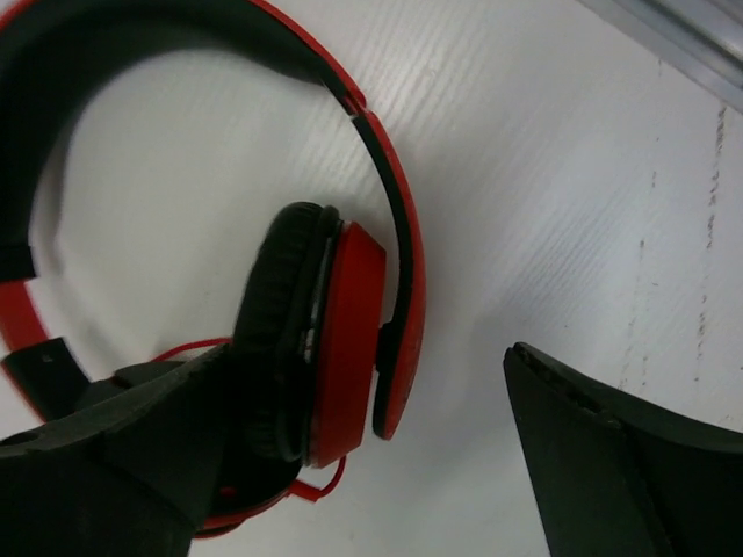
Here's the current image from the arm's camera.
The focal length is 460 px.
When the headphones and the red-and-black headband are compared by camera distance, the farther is the red-and-black headband.
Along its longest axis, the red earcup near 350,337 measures 74 millimeters.
